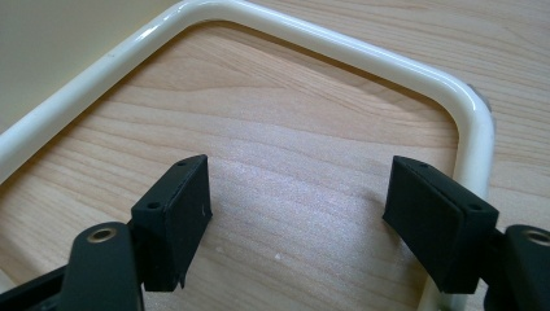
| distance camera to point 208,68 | 144 millimetres |
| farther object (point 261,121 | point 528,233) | point 261,121 |
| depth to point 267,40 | 155 millimetres |
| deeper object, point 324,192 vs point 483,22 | point 483,22 |
